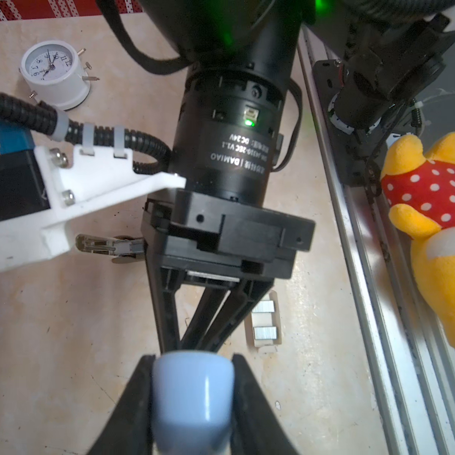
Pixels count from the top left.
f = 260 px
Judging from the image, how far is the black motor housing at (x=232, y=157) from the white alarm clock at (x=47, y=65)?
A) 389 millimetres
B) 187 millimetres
A

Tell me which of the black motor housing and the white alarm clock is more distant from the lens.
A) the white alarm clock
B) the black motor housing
A

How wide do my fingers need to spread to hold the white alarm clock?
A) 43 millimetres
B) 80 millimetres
B

